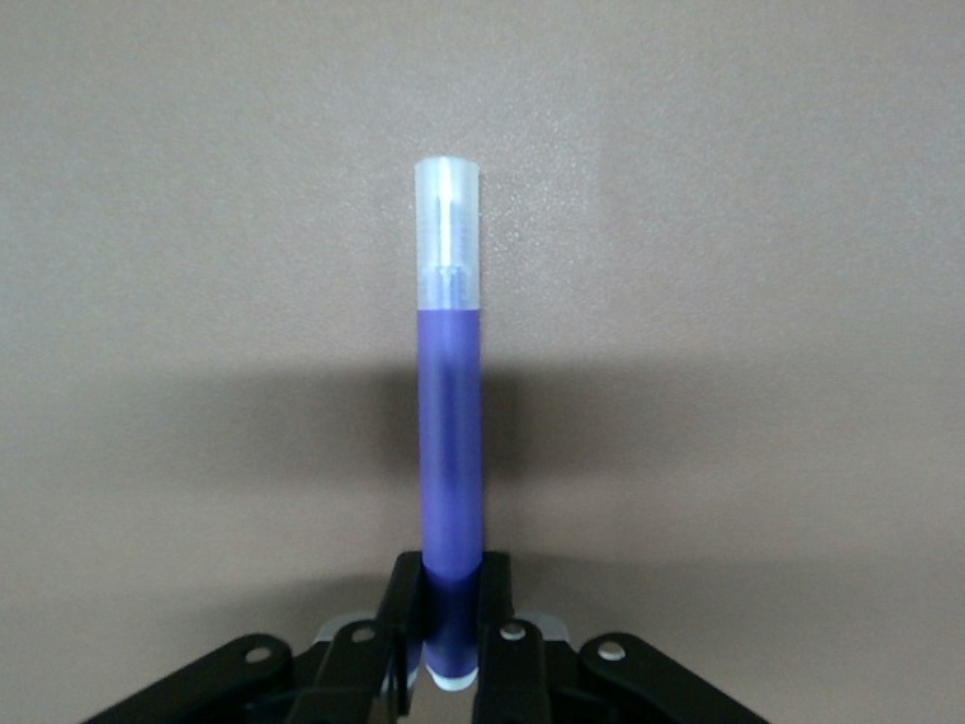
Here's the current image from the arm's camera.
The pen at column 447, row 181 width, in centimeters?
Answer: 1.4 centimeters
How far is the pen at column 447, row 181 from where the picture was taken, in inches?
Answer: 5.2 inches
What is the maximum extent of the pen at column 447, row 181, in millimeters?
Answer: 128 millimeters
